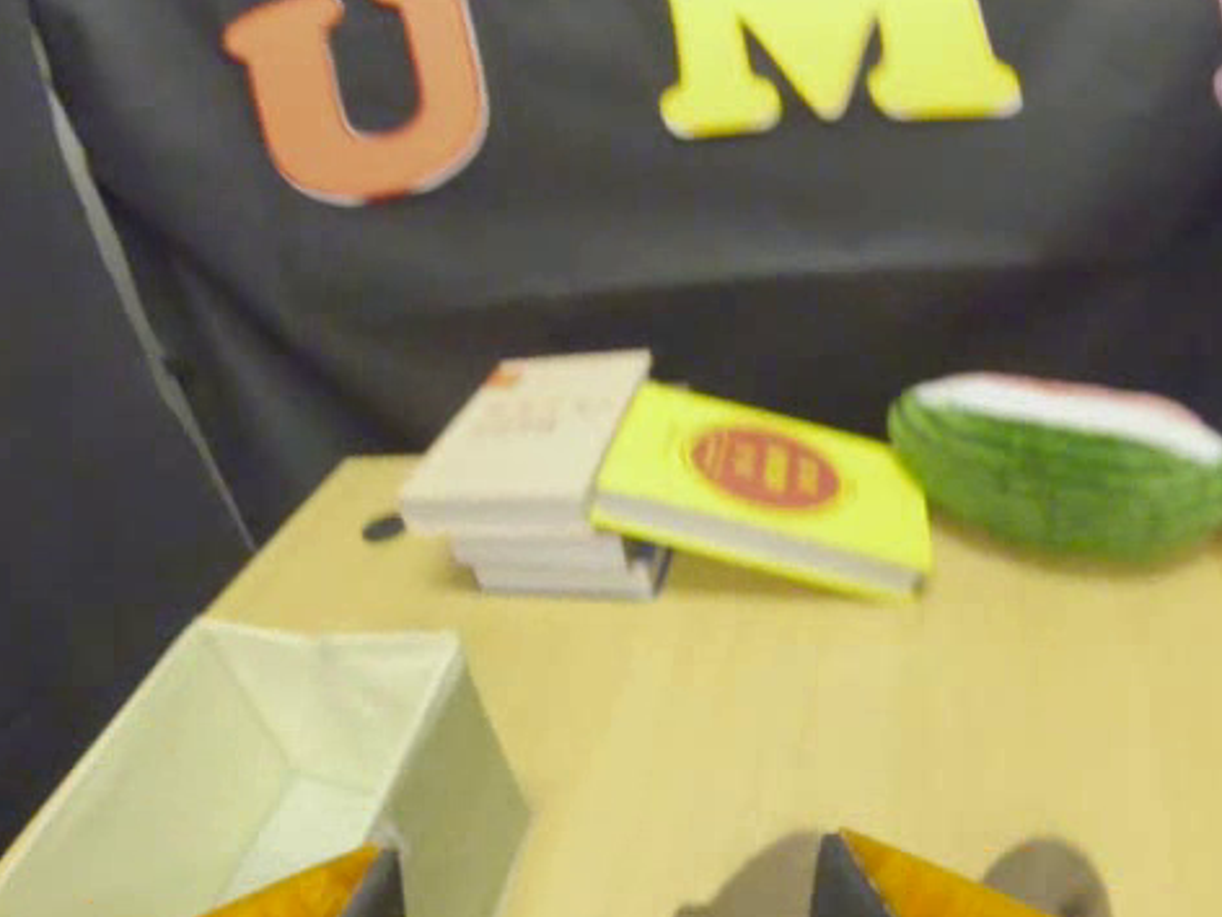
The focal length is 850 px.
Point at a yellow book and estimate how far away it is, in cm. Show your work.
Position in the image: (767, 488)
Endpoints: (608, 450), (929, 533)
Apparent size = √((929 − 608)² + (533 − 450)²) = 332 px
Real size ≈ 25.9 cm
Depth = focal length × real size ÷ apparent size = 850 × 25.9 ÷ 332 = 66.3 cm
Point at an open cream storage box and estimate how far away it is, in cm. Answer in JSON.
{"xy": [262, 783], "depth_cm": 51.1}
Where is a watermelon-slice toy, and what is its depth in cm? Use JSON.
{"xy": [1062, 464], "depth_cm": 55.5}
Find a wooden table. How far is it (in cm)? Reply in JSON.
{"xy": [1114, 708], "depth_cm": 46.8}
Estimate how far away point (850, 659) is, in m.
0.56
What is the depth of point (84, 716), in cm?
99.7
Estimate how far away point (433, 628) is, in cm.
68.9
